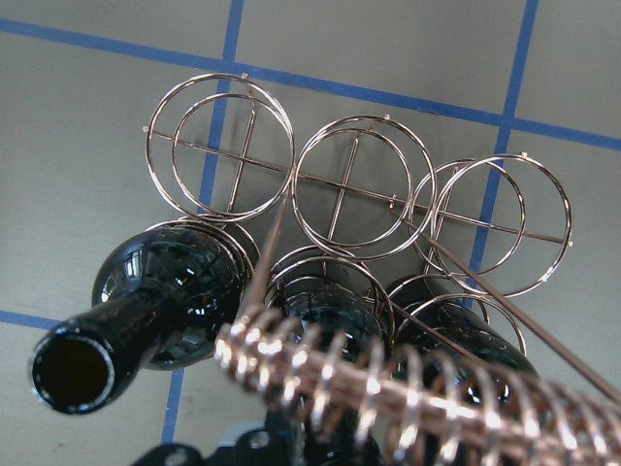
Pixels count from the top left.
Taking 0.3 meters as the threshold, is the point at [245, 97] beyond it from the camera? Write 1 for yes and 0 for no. 1
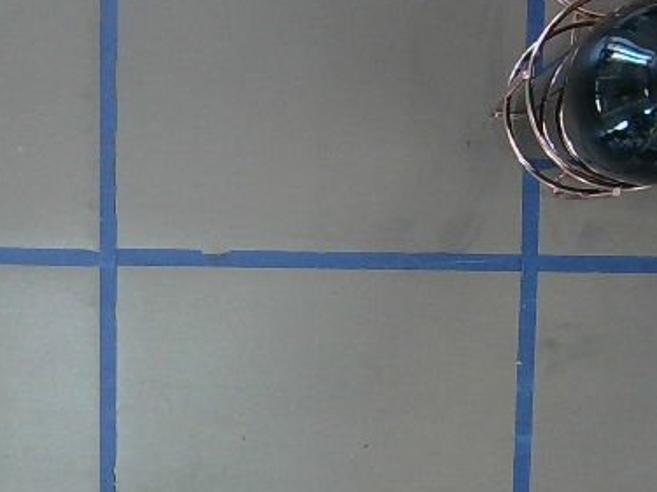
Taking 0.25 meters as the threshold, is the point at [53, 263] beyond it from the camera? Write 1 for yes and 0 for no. 1
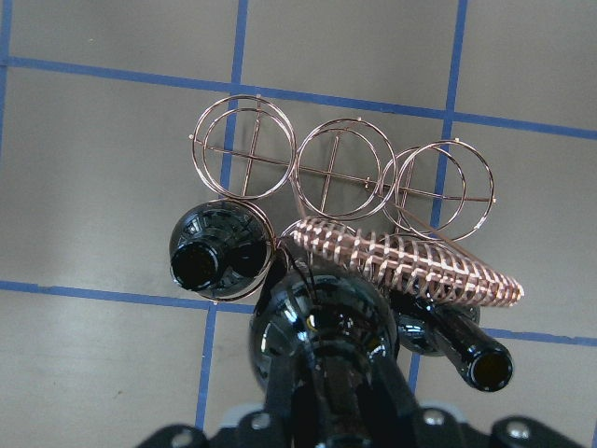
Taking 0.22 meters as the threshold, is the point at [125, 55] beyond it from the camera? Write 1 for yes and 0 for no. 1
